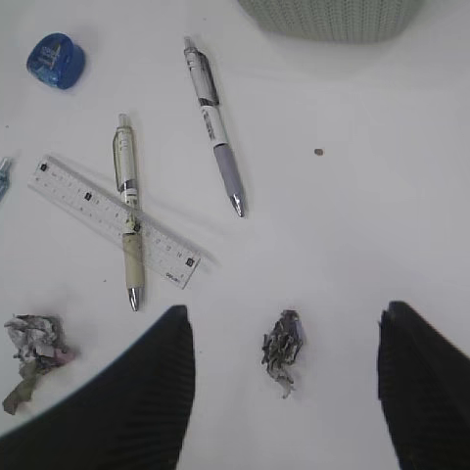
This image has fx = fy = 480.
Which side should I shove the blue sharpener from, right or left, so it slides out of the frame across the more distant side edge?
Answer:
left
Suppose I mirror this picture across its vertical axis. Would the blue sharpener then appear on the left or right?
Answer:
right
